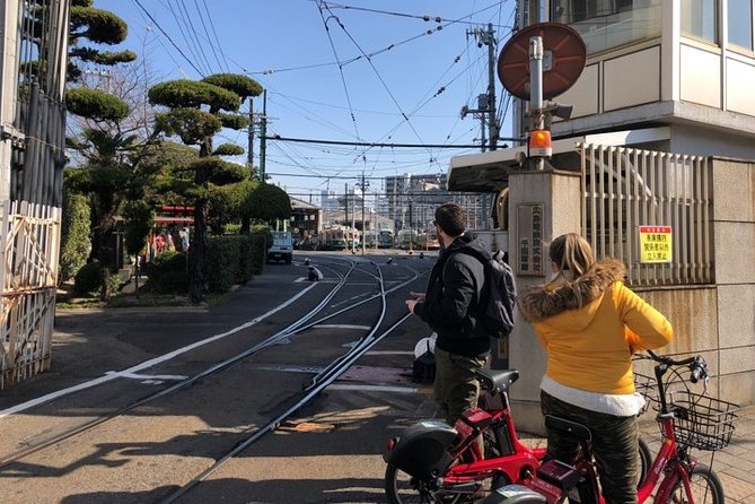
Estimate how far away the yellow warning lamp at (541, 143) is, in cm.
557.0
